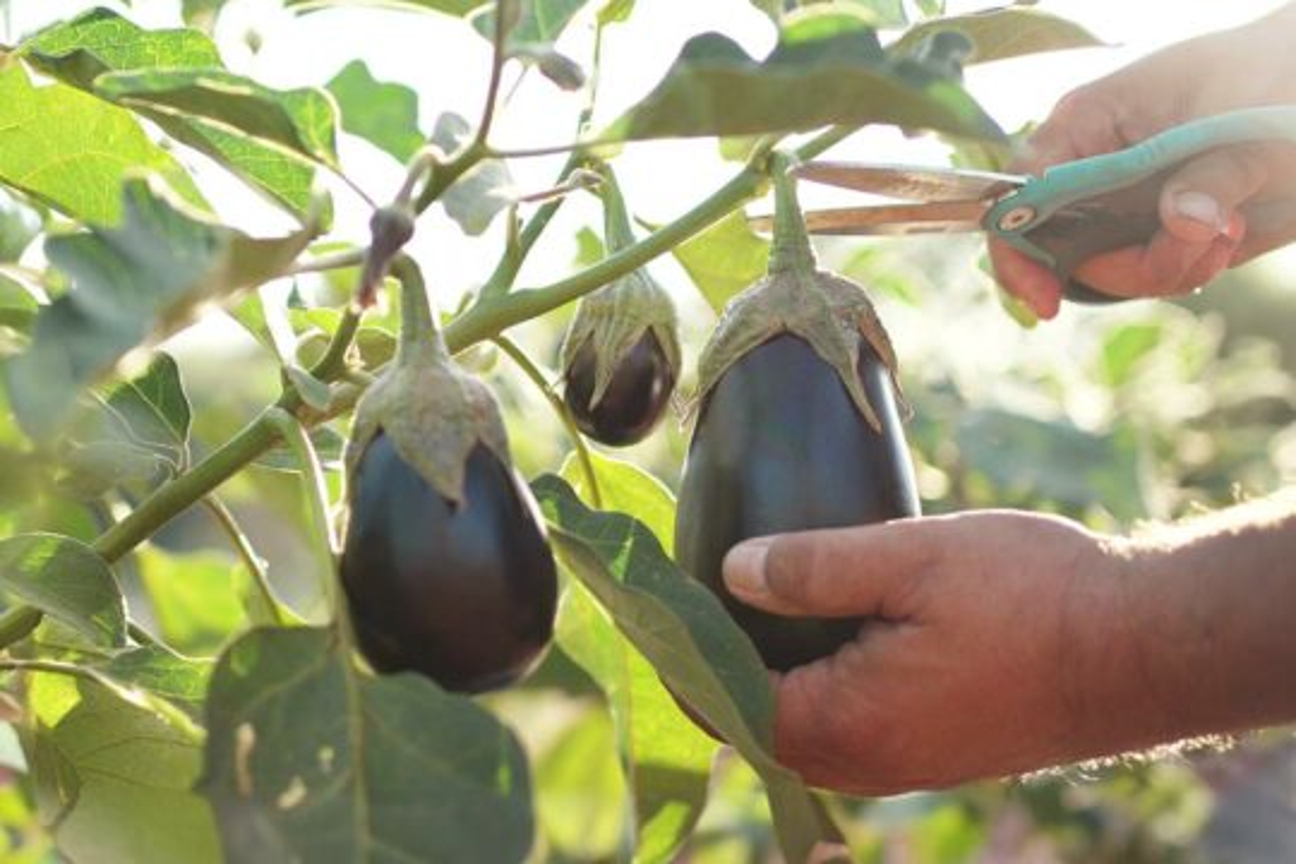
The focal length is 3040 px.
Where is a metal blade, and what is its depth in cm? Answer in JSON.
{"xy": [891, 219], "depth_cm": 111.2}
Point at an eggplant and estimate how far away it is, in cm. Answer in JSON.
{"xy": [788, 476], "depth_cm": 93.7}
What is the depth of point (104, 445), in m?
0.916
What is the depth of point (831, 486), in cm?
94.2
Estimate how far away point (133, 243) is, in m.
0.757
